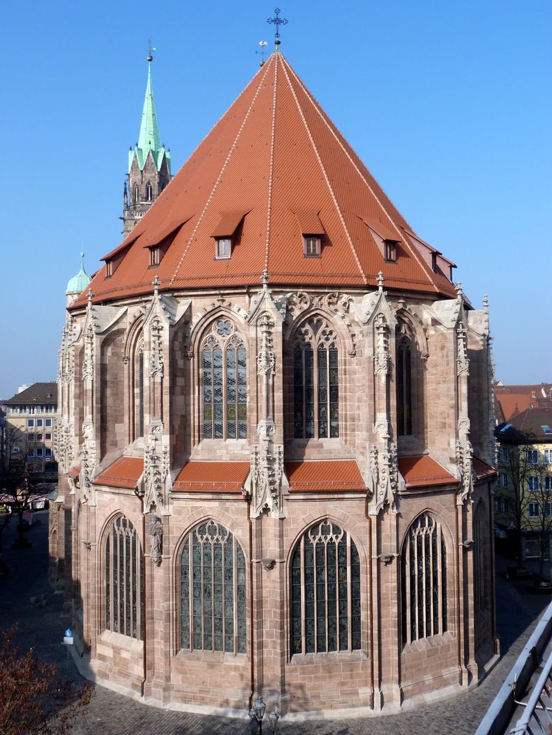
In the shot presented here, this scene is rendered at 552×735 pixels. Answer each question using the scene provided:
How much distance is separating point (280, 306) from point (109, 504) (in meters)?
10.3

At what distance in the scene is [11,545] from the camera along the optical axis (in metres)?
57.7

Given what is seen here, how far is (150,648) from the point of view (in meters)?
26.0

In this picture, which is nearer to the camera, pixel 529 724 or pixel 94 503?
pixel 529 724

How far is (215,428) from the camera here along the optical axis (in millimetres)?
27144

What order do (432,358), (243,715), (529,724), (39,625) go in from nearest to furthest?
(529,724)
(243,715)
(432,358)
(39,625)

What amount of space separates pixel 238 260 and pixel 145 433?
24.0ft

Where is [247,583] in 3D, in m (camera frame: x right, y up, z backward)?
(-0.98, -7.43, -25.25)

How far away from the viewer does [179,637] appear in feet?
84.8

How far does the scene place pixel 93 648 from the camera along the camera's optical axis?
28448 mm

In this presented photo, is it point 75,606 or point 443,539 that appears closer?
point 443,539

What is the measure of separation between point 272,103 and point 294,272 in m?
9.67

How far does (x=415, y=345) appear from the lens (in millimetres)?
28695

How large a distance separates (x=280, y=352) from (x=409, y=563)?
895 centimetres

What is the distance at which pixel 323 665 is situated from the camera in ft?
81.8

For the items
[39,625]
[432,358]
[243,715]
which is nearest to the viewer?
[243,715]

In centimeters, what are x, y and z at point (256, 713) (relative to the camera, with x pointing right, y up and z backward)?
(-50, -899, -1906)

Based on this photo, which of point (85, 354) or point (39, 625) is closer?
point (85, 354)

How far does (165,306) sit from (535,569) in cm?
3798

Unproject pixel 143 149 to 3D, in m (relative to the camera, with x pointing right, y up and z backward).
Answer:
(-10.33, 17.02, -57.42)

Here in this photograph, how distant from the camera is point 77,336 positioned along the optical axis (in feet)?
111

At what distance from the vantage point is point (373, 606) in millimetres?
25277

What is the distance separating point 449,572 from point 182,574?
32.7 feet
